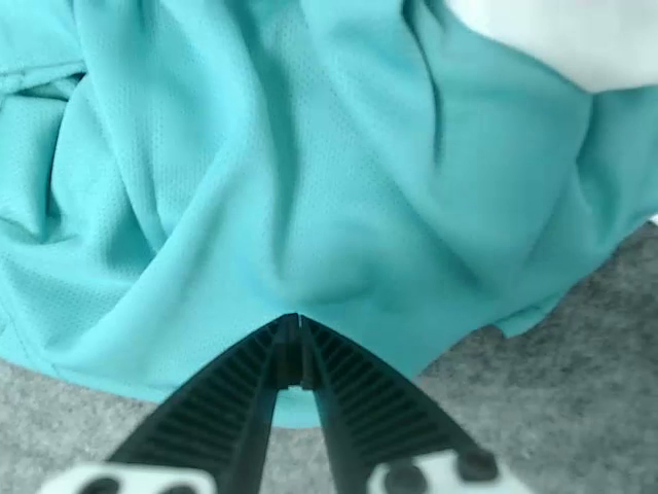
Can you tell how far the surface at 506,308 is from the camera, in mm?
Maybe 119mm.
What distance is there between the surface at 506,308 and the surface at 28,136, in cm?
Roughly 13.6cm in a straight line.
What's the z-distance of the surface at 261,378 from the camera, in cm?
Looks like 9.9cm.
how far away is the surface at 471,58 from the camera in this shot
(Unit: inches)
Approximately 4.0in.
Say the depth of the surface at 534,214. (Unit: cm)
I'd estimate 10.6cm.
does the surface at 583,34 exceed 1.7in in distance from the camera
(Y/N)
Y
